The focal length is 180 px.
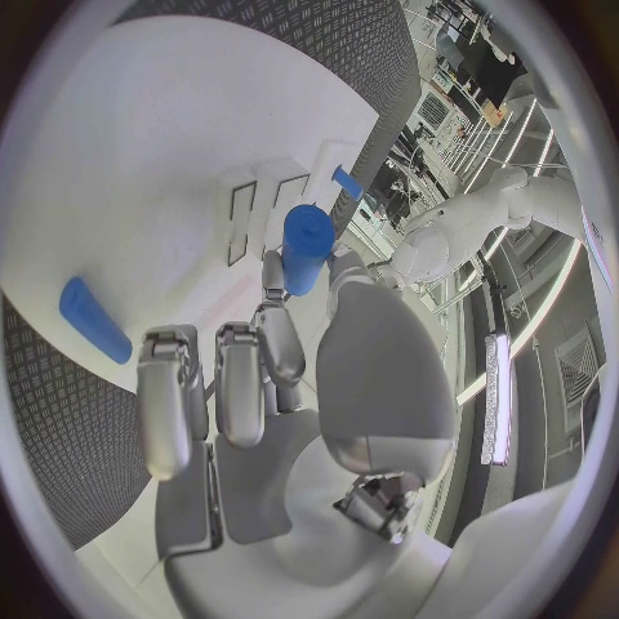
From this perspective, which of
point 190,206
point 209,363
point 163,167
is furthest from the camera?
point 209,363

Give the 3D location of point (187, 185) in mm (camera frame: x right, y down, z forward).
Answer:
(-57, -49, 66)

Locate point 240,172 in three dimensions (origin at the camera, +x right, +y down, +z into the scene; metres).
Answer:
(-0.037, -0.065, 0.088)

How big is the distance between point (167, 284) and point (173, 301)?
0.68 inches

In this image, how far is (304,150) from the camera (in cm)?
12.6

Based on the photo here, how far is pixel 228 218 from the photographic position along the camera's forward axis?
9.3 centimetres

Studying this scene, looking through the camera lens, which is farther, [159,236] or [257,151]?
[257,151]

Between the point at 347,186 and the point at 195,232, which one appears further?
the point at 347,186

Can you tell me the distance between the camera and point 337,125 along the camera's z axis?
13.6cm

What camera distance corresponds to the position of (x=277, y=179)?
99 mm

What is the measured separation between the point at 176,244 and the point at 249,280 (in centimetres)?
12.4

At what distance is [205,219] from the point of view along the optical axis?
0.09 meters

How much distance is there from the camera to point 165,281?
3.46 inches

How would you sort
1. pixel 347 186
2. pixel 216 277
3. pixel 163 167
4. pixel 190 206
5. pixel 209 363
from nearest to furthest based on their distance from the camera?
pixel 163 167 → pixel 190 206 → pixel 216 277 → pixel 347 186 → pixel 209 363

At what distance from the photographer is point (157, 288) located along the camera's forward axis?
0.09m

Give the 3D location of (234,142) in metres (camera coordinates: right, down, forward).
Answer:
(-0.037, -0.071, 0.072)

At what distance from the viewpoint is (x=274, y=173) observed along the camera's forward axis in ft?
0.33

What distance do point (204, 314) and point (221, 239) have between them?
0.07 meters

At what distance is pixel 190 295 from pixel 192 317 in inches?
1.07

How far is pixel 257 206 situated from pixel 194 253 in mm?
49

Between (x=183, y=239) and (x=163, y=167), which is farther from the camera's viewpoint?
(x=183, y=239)

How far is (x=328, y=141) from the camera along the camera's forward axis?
0.471 feet
